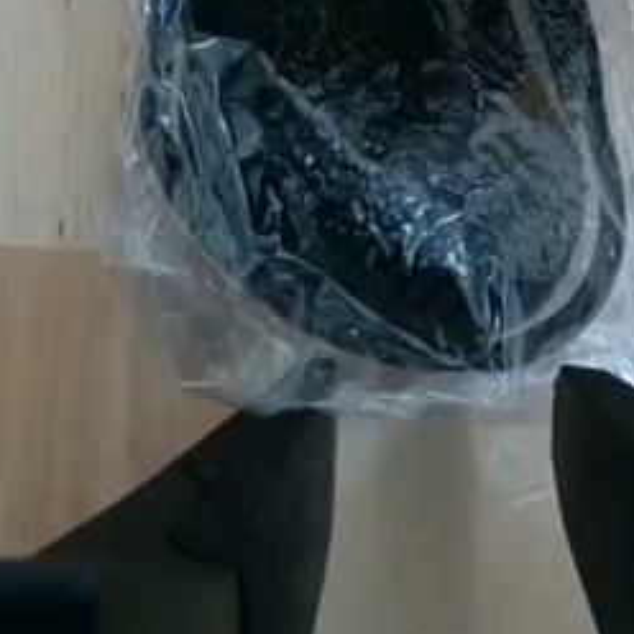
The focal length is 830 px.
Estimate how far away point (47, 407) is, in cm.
11.5
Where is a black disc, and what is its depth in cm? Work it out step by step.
Position in the image: (374, 129)
Endpoints: (139, 106), (604, 106)
Size in the image = 604 - 139 = 465 px
Actual size ≈ 7.2 cm
Depth = focal length × actual size / size in the image = 830 × 7.2 / 465 = 12.9 cm
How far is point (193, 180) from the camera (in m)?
0.115
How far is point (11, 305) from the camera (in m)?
0.117
